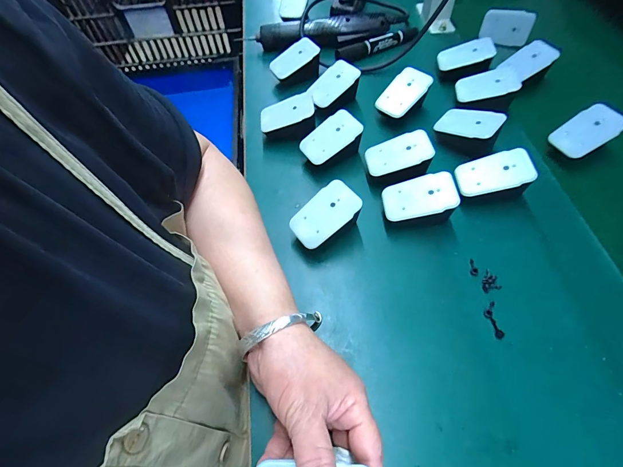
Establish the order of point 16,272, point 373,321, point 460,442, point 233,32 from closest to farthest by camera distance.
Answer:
point 16,272
point 460,442
point 373,321
point 233,32

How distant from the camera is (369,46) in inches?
19.87

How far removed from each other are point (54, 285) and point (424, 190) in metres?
0.297

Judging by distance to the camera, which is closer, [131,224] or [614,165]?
[131,224]

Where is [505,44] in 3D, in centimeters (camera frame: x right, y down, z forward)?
(29.8, -29.1, 52.2)

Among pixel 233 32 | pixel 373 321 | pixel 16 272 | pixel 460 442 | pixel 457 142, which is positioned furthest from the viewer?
pixel 233 32

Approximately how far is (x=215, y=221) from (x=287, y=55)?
0.313m

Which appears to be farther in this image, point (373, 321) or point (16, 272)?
point (373, 321)

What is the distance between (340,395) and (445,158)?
30.9cm

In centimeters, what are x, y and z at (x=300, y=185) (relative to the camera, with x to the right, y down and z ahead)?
(-1.2, -5.6, 39.5)

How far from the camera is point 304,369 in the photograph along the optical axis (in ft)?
0.688

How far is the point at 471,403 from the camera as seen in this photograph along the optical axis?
26.7 centimetres

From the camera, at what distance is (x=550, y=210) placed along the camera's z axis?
353mm

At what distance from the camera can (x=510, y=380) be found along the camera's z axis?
27.6cm

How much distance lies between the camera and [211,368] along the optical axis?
211 millimetres

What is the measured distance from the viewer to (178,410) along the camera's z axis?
0.194 m

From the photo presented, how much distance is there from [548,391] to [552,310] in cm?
7.1

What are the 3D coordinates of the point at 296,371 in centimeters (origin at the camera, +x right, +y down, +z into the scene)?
(-0.9, 8.5, 20.9)

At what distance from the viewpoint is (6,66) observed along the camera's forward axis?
0.521ft

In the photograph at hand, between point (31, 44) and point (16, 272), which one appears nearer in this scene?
point (16, 272)

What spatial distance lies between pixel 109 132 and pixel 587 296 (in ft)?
1.303

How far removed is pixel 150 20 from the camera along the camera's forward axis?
2.736 ft

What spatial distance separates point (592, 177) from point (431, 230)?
0.227 m
